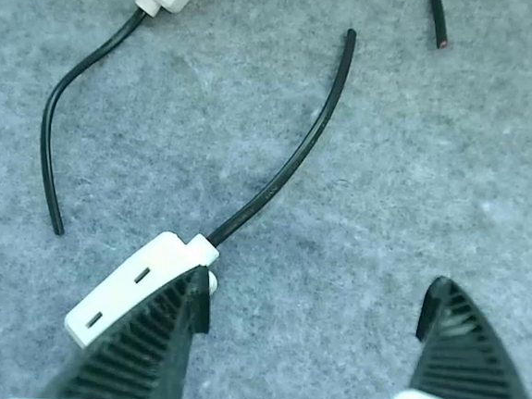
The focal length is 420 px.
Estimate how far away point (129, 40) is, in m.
0.212
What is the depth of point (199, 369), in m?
0.157
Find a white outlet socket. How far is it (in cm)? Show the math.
Position in the image: (136, 289)
Edges: (66, 328), (204, 237)
Span in the image = √((204 - 66)² + (328 - 237)²) = 165 px
Actual span ≈ 5.8 cm
Distance from the camera = focal length × actual span / span in the image = 420 × 5.8 / 165 = 14.8 cm
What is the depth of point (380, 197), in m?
0.175
